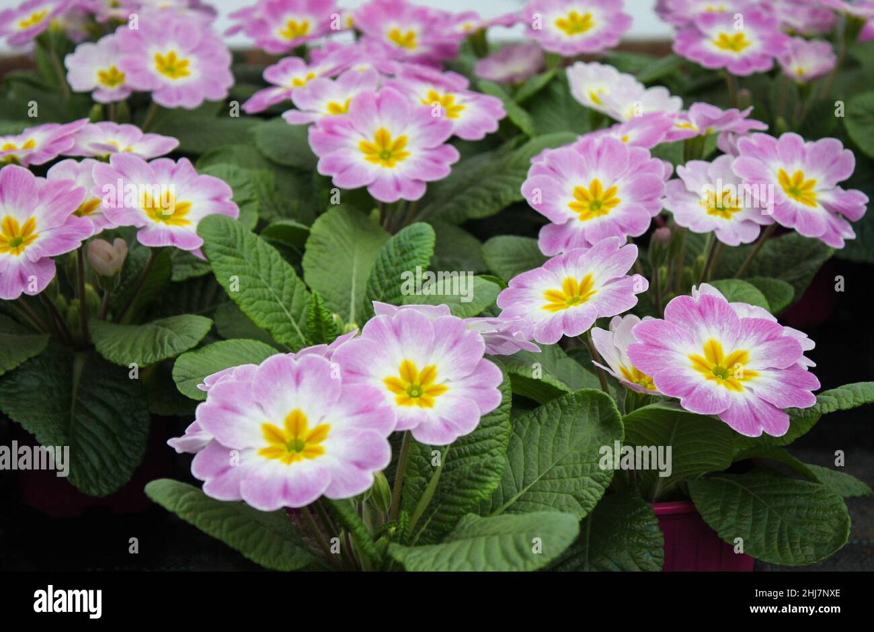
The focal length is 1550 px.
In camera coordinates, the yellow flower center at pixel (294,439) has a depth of 57 cm.
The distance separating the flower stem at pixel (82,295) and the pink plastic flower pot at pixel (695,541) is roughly 31 cm.
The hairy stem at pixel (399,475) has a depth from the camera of 62 cm.
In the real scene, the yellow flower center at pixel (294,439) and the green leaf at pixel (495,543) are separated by 8 cm, point to point.
